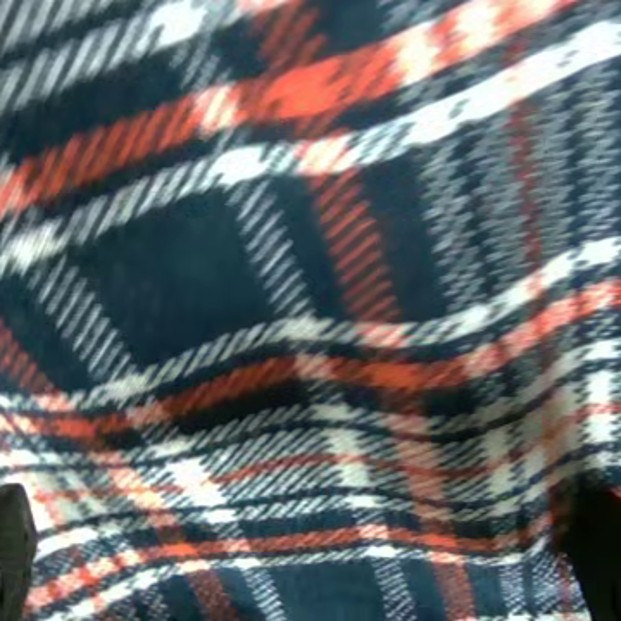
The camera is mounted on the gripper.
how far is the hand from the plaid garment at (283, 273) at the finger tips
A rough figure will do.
2 inches

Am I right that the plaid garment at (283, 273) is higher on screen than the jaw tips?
yes

